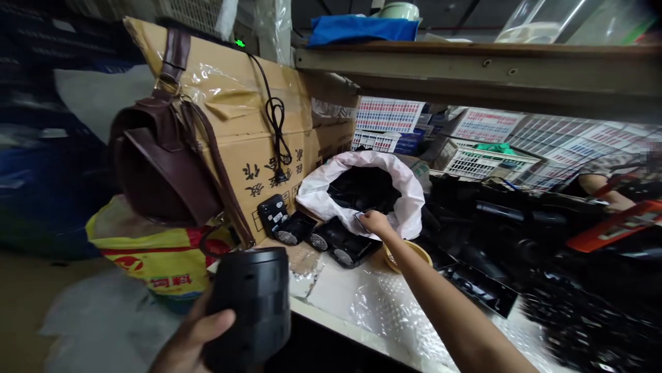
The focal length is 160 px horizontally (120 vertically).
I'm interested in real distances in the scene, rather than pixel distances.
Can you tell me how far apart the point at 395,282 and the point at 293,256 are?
24.3cm

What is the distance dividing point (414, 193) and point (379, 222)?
0.139 m

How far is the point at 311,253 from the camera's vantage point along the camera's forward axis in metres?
0.400

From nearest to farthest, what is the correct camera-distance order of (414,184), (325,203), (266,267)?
(266,267) < (414,184) < (325,203)

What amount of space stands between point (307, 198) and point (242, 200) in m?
0.207

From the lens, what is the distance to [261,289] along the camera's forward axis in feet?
0.519

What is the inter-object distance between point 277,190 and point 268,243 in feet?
0.607

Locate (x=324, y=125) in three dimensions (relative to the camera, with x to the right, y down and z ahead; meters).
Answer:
(-0.019, -0.269, 0.564)

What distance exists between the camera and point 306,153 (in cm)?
47.7

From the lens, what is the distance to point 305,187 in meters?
0.503

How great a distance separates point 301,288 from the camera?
329 mm

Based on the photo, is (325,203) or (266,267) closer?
(266,267)

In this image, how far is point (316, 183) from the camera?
19.54 inches

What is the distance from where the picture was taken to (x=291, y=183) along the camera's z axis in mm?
458

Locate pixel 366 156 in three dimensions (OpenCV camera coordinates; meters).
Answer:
(0.102, -0.103, 0.450)

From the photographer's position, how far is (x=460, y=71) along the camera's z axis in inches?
9.83

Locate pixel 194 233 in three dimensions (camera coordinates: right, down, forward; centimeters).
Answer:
(-38.5, 18.4, 46.6)

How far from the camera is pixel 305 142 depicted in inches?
17.46

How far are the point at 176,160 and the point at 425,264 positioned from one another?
426 millimetres

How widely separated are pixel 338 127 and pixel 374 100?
4.557ft

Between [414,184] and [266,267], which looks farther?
[414,184]

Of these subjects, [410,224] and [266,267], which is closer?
[266,267]

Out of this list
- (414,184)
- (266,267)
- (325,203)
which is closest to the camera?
(266,267)
